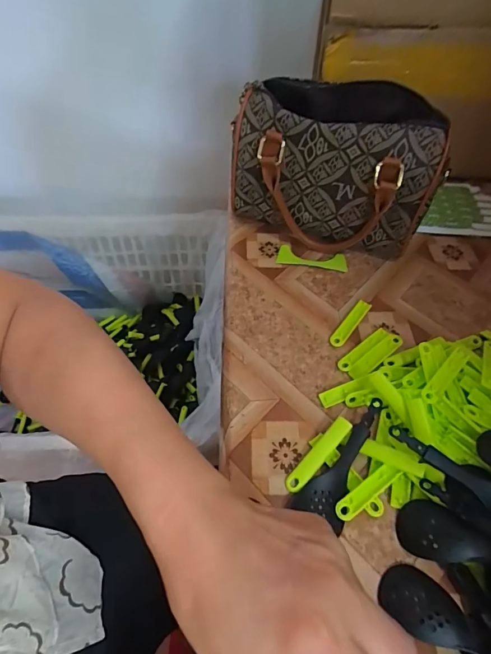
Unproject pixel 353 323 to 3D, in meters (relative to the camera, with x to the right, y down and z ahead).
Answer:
(0.118, -0.003, 0.431)

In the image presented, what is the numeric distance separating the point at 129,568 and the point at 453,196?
0.665 metres

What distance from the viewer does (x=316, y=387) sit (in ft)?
1.258

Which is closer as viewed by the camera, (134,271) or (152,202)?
(134,271)

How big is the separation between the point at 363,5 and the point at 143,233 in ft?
2.451

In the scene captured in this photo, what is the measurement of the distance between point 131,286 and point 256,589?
1092 millimetres

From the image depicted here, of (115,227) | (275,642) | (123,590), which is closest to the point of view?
(275,642)

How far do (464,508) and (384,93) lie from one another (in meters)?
0.407

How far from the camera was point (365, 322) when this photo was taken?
17.16 inches

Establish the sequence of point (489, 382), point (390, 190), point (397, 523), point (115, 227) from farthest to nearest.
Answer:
point (115, 227), point (390, 190), point (489, 382), point (397, 523)

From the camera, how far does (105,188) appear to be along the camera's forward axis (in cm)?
129.6

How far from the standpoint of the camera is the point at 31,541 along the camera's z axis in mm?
344

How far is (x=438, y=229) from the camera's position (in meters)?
0.543

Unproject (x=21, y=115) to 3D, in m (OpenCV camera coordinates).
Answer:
(-0.611, -0.578, 1.076)

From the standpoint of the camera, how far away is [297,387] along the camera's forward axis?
383 millimetres

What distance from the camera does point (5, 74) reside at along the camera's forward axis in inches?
38.55

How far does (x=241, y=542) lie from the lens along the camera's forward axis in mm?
180

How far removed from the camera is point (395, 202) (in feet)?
1.424

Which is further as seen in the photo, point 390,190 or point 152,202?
point 152,202

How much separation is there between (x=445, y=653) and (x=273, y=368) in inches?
9.62

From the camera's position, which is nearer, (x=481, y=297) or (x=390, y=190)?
(x=390, y=190)

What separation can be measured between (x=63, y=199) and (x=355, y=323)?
120.2 cm

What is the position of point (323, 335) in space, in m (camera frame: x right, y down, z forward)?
(0.083, 0.009, 0.423)
